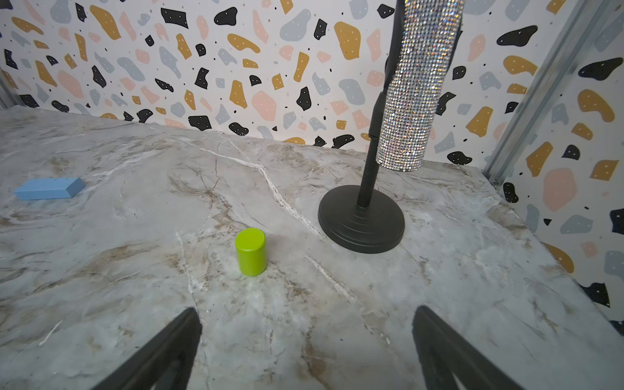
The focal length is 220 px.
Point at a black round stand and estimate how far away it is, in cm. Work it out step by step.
Position in the image: (369, 229)
Edges: (319, 209), (404, 230)
Span in the image = √((404 - 319)² + (230 - 209)²) = 88 px
Actual span ≈ 10.9 cm
Depth = focal length × actual span / span in the image = 220 × 10.9 / 88 = 27.2 cm
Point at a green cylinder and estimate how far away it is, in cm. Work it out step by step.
Position in the image: (250, 241)
Edges: (237, 253), (265, 251)
Span in the image = √((265 - 237)² + (253 - 251)²) = 28 px
Actual span ≈ 2.7 cm
Depth = focal length × actual span / span in the image = 220 × 2.7 / 28 = 21.2 cm
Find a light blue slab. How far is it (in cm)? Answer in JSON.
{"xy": [59, 187], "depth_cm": 29.6}
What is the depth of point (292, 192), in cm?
34.0
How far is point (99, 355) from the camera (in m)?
0.167
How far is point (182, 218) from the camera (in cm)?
28.5
